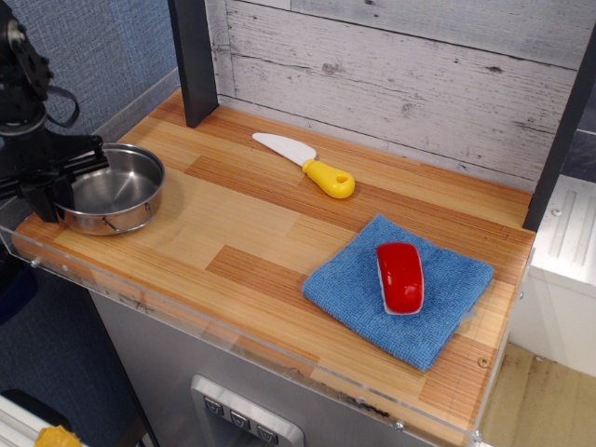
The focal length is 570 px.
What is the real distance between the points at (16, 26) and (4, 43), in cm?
2.5
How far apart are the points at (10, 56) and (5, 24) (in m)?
0.019
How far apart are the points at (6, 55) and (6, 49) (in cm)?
0.4
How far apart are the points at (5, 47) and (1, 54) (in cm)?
0.6
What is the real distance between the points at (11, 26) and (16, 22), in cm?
1.2
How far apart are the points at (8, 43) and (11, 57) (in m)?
0.010
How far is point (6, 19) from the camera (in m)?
0.341
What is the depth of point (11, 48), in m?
0.348
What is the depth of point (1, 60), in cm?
34.2
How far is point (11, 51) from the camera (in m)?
0.348
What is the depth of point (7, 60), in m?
0.346
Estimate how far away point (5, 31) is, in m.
0.339
